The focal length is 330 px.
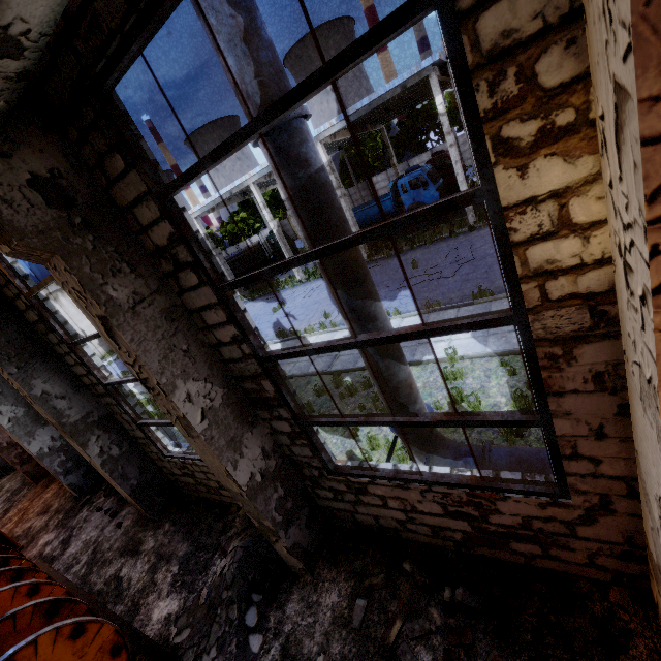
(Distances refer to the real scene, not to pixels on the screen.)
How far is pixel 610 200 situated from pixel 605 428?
6.04ft

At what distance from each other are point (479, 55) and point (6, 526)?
1670 centimetres

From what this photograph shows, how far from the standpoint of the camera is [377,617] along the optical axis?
4.22 m

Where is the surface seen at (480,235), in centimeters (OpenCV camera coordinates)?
(753, -474, 1656)

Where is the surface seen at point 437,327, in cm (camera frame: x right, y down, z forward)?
(90, -2, 279)

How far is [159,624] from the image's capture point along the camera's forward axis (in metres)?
5.57

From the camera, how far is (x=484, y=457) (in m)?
4.89

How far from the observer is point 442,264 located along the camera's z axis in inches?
606

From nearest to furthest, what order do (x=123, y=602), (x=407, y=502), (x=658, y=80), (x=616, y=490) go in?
(x=658, y=80) < (x=616, y=490) < (x=407, y=502) < (x=123, y=602)

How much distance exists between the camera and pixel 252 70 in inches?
127

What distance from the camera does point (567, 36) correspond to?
5.27ft

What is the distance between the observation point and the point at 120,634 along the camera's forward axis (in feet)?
14.6

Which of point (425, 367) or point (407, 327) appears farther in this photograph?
point (425, 367)

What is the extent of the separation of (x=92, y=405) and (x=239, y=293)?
2363 centimetres

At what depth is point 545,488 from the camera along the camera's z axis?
10.9ft

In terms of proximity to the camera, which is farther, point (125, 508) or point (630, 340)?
point (125, 508)

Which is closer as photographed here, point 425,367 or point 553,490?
point 553,490

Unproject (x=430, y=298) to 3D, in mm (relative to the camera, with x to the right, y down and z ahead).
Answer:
(3859, -1220, 12797)

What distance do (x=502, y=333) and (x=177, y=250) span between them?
8.36 metres

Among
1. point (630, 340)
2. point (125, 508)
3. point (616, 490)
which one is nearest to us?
point (630, 340)

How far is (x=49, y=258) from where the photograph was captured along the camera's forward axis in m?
3.16

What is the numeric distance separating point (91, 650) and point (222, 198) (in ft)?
83.2

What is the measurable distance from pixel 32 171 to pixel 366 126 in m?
28.2
